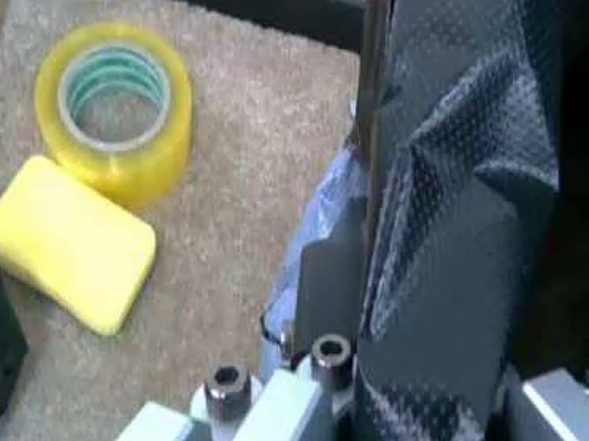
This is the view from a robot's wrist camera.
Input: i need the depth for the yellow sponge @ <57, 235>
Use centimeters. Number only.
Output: 37.9
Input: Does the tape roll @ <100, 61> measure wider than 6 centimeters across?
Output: yep
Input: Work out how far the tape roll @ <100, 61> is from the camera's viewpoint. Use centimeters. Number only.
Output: 43.6
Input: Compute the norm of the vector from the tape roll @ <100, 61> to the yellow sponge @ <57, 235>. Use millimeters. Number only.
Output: 125
